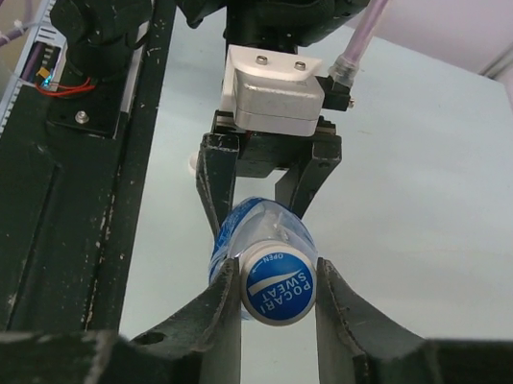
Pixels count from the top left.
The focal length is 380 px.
Does the blue label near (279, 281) span more than 1cm in width?
Options: Yes | No
-> Yes
Along the camera's axes, how far is it from the bottle near (271, 241) to the blue label near (279, 281) in each of left/right, up/down and forward/back?
-> right 0.3cm; down 1.4cm; back 1.0cm
